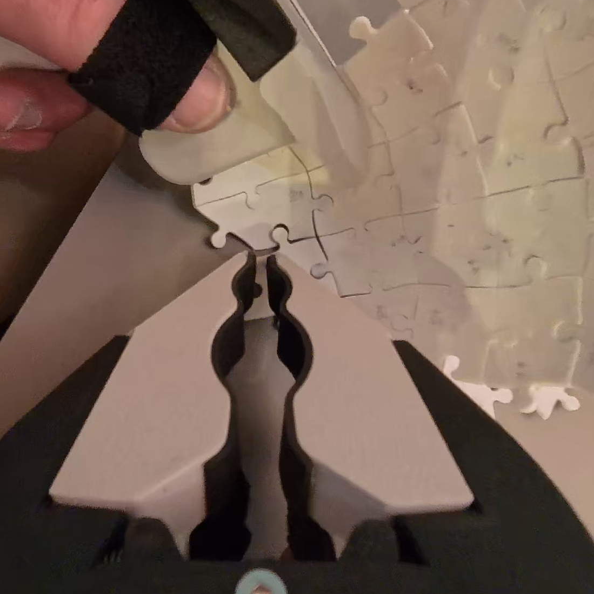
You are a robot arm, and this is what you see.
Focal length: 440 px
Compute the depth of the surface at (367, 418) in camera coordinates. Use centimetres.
8 cm

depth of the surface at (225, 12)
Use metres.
0.10 m

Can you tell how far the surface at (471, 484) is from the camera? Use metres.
0.07 m

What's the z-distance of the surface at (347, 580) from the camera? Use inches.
2 in

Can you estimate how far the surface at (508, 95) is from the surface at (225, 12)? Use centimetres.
7 cm

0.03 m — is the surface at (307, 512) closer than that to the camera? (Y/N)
N

